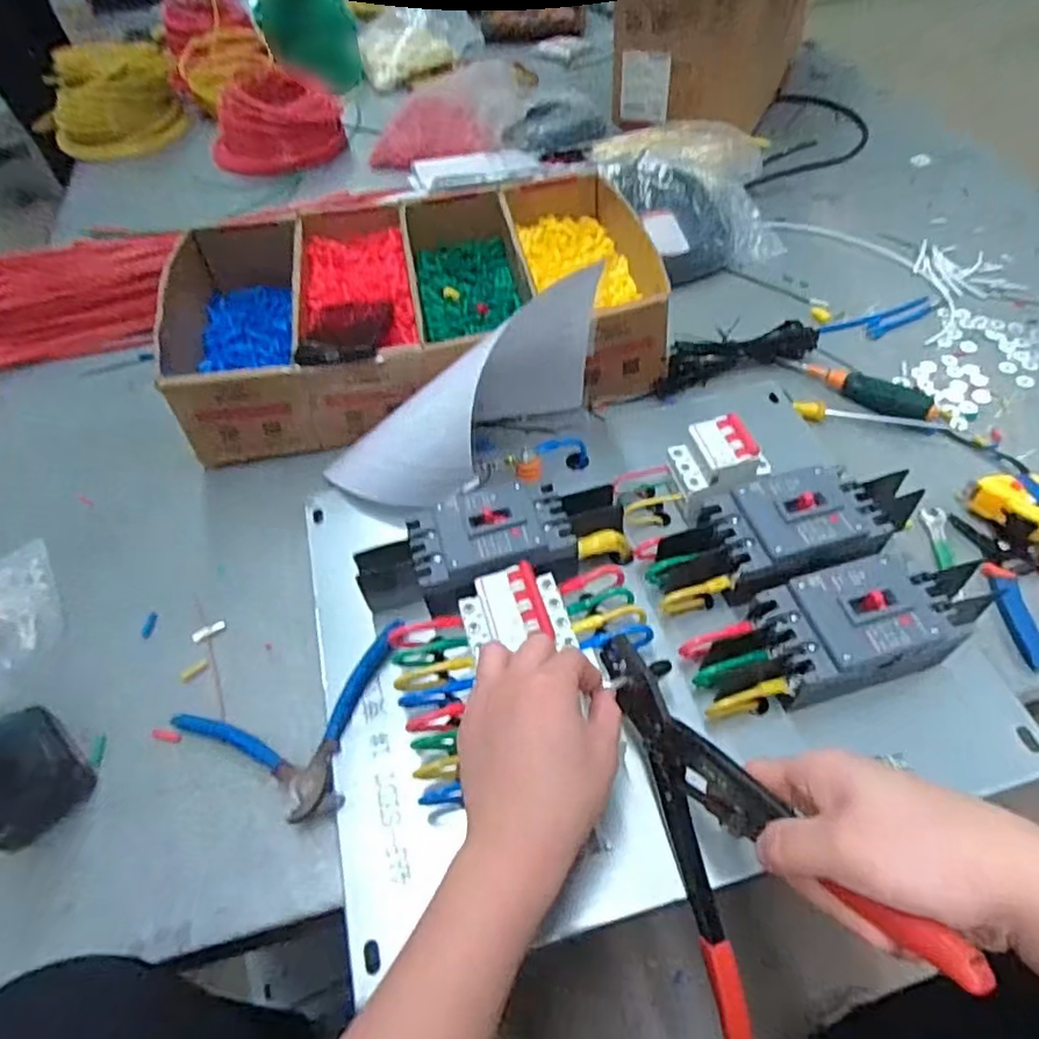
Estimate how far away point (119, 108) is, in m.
1.21
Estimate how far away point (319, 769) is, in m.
0.49
